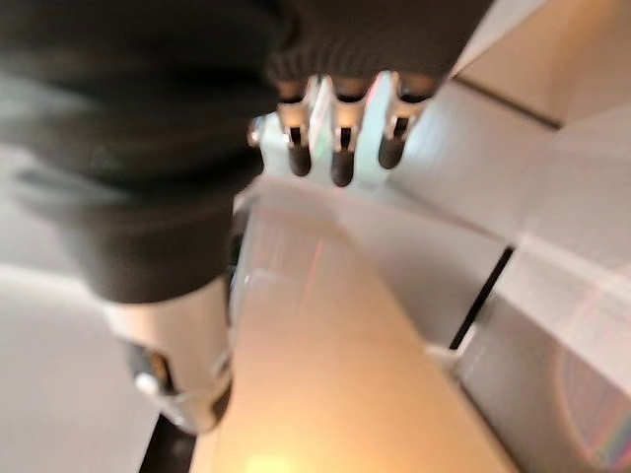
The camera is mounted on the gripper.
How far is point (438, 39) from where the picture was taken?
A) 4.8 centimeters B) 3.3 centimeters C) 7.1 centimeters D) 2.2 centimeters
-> C)
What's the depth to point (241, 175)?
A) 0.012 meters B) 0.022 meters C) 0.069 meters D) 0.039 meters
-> C)
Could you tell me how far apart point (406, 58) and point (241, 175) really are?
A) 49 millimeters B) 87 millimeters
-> A)
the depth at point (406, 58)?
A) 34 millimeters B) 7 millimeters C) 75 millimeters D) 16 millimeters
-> C)
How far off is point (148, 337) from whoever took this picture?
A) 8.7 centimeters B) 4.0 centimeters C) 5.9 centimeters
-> A)
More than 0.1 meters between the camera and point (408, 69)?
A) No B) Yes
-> A)
